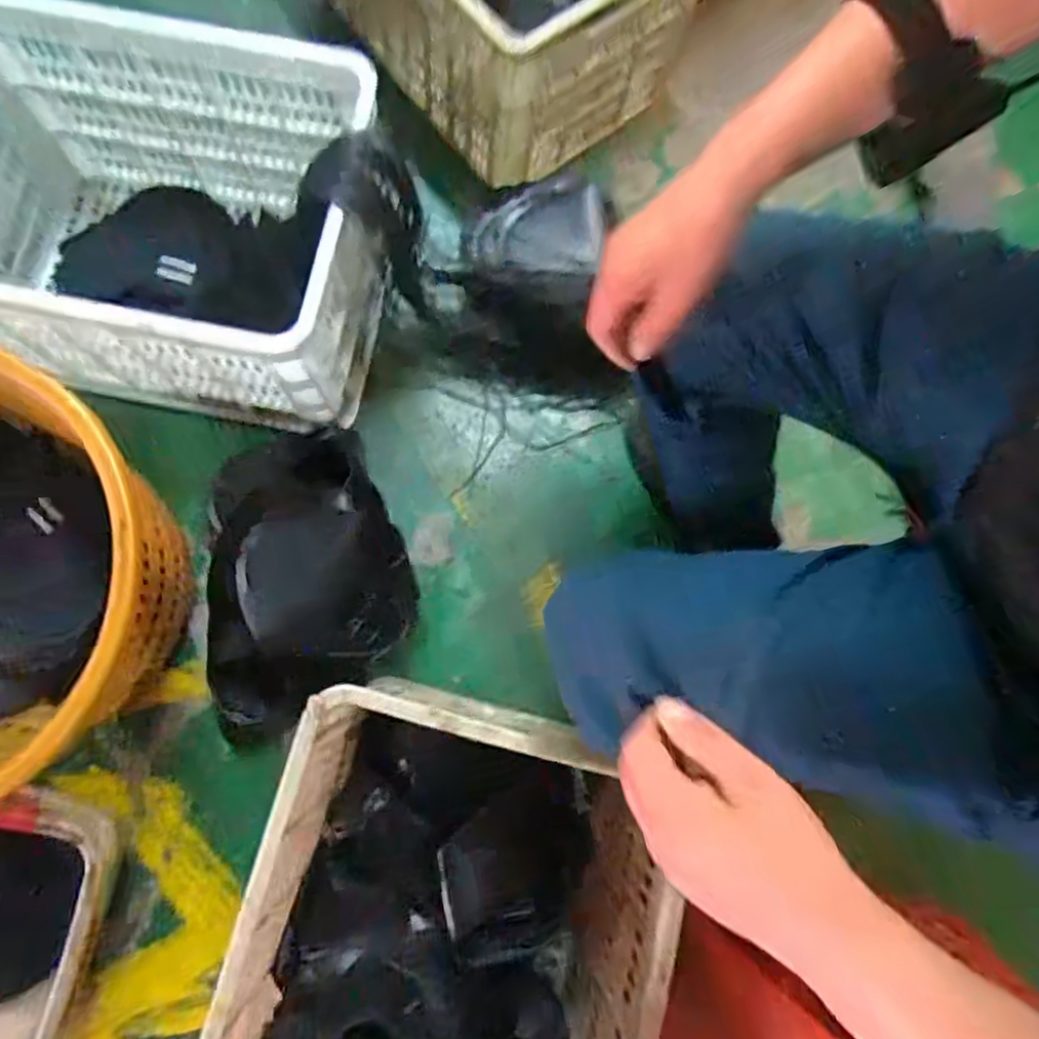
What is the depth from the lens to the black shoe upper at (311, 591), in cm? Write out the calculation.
Opposite edges: (281, 435), (279, 737)
Real size across the line of sight: about 39.0 cm
Size in the image = sqrt((281 - 279)^2 + (737 - 435)^2) = 302 px
Focal length: about 670 px
Depth = focal length * real size / size in the image = 670 * 39.0 / 302 = 86.5 cm
